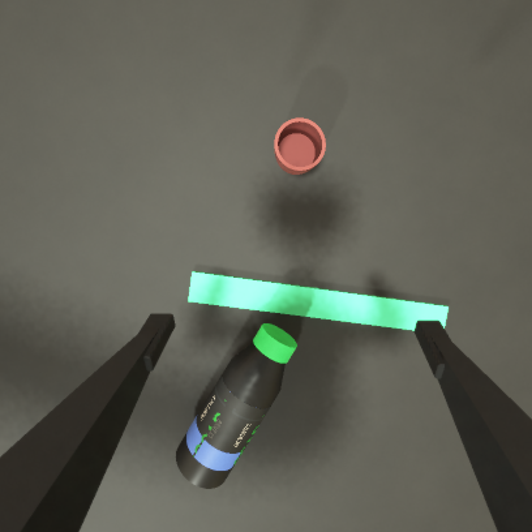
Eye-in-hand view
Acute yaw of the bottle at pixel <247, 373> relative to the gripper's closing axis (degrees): 60
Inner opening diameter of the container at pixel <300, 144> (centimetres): 3.0
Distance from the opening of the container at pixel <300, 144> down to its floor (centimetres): 2.7
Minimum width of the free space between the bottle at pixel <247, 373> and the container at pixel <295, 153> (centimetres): 11.3
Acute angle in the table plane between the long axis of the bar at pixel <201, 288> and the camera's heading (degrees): 85
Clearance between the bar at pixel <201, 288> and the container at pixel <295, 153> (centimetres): 8.5
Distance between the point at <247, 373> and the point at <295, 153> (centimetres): 16.2
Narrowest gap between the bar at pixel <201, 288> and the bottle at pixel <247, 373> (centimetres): 0.9
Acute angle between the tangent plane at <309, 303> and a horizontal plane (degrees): 0
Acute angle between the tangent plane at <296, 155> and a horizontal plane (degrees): 0
